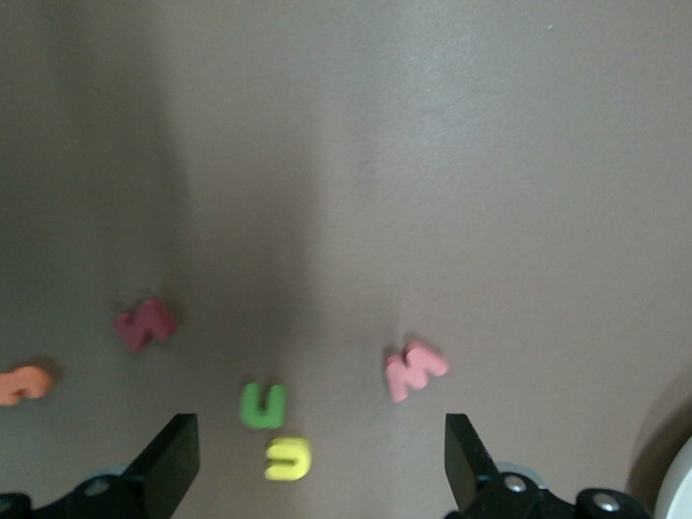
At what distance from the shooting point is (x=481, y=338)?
23.9 centimetres

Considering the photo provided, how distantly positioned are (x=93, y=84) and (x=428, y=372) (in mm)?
229

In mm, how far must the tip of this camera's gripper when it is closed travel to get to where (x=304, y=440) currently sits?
100

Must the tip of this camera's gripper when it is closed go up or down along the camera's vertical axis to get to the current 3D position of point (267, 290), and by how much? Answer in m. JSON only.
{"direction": "up", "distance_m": 0.048}

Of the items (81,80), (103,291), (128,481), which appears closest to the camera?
(128,481)

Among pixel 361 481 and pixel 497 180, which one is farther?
pixel 361 481

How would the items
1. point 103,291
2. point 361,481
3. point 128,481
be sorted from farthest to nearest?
point 361,481, point 103,291, point 128,481

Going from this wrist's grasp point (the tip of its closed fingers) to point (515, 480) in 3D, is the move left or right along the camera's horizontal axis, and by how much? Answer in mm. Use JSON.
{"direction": "right", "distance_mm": 52}

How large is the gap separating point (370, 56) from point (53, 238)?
7.32 inches

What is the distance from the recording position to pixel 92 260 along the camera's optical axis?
220 mm

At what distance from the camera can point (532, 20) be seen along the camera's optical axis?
0.20m

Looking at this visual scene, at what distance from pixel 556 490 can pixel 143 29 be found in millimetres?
352

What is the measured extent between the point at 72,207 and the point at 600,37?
0.28 metres

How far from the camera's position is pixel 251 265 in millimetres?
224

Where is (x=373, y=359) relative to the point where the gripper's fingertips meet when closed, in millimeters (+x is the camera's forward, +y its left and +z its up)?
(76, -24, 8)

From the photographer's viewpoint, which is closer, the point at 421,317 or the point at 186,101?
the point at 186,101

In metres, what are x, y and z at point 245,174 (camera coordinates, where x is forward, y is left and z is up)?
(0.211, 0.052, 0.045)

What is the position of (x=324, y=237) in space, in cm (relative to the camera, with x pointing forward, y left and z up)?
(22.1, 1.3, 1.4)

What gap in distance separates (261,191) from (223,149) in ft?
0.09

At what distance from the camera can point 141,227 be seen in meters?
0.22

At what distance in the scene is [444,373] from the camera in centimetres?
24.4

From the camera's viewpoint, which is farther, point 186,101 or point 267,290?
point 267,290

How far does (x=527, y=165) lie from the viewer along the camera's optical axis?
215 mm

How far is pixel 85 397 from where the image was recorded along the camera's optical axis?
241 mm

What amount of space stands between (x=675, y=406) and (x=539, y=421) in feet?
0.28

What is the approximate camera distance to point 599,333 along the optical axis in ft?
0.79

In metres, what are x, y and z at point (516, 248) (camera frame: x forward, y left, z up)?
(0.226, -0.090, 0.009)
